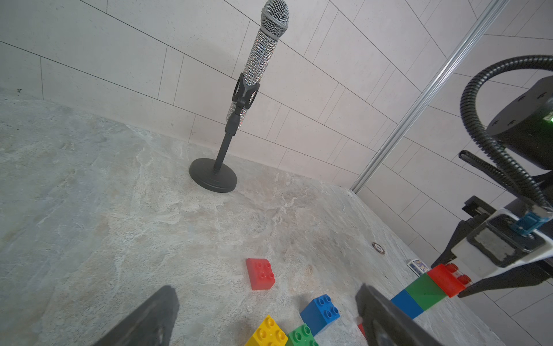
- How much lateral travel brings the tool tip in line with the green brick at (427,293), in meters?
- Roughly 0.247 m right.
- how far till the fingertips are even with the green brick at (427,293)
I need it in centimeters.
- 13.2 cm more.
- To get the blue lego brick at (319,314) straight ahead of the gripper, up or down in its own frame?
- Move down.
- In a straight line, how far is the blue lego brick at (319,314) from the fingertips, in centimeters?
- I'd put it at 20.6 cm.
